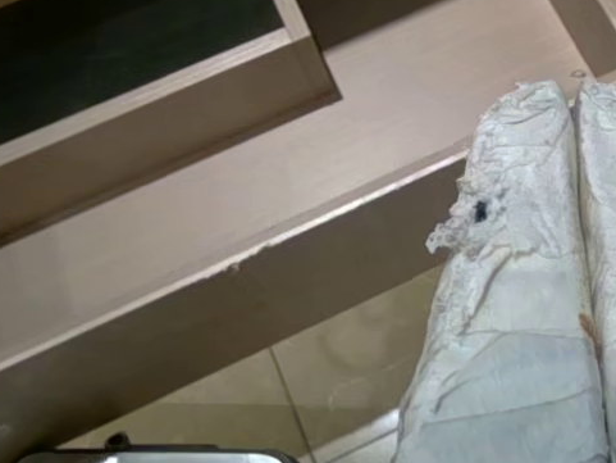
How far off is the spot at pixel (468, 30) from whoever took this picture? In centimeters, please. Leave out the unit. 80.6
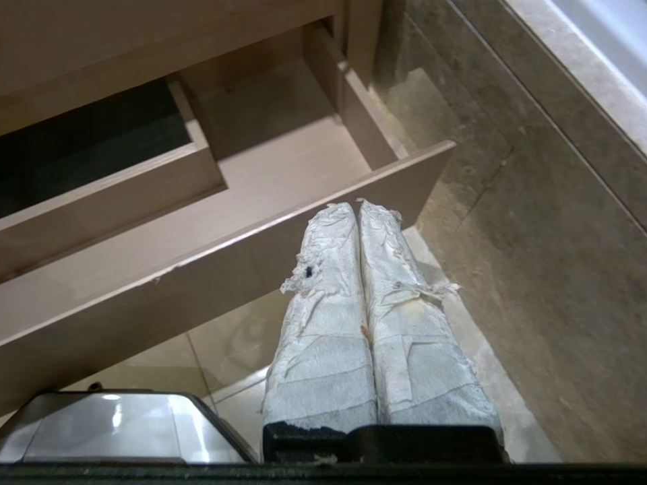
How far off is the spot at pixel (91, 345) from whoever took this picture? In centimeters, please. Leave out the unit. 59.9
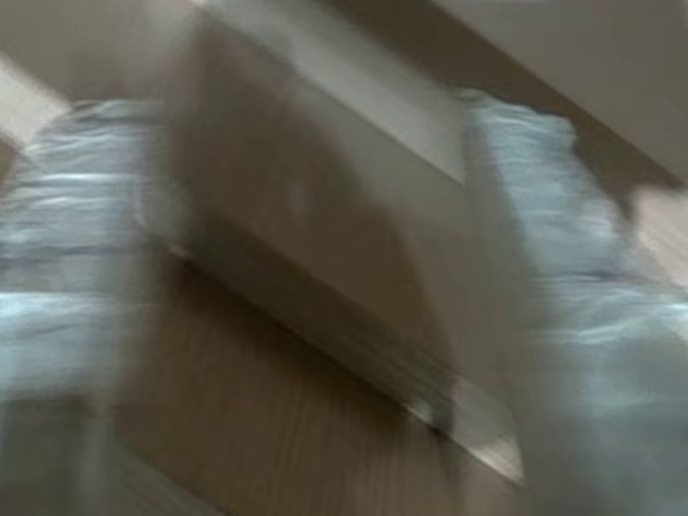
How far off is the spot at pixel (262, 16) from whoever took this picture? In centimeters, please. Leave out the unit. 35.0
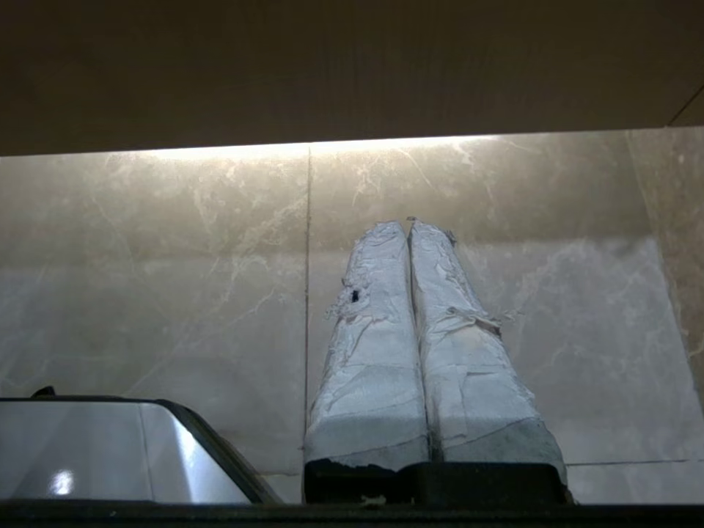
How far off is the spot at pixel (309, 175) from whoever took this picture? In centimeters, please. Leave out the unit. 84.4
